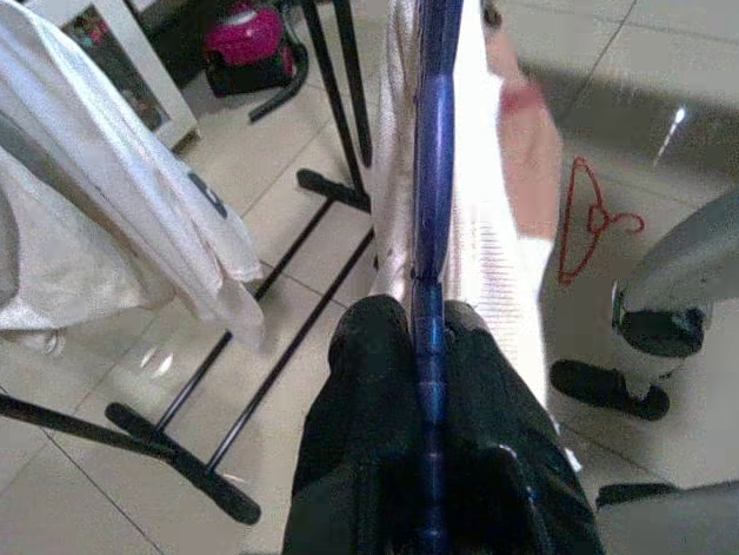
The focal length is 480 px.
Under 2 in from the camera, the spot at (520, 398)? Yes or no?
No
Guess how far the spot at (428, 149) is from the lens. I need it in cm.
8.1 cm
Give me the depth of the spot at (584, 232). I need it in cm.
101.0 cm
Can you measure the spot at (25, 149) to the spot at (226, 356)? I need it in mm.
656 mm
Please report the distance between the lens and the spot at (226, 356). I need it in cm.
100.2 cm
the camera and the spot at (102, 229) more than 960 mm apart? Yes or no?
No
